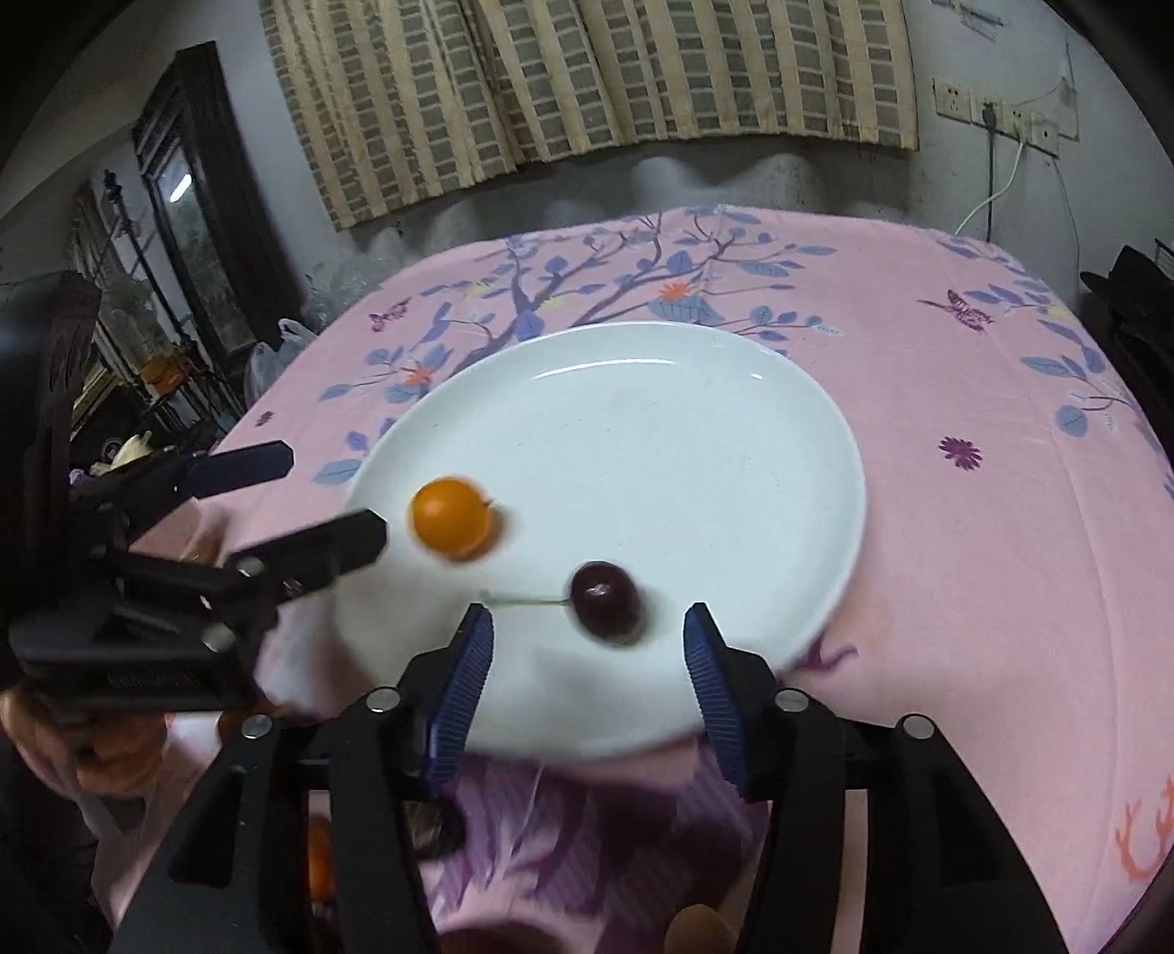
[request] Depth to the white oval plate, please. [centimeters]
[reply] approximately 22.6cm
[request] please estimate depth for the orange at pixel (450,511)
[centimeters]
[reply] approximately 19.3cm
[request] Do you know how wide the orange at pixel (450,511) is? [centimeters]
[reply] approximately 3.9cm
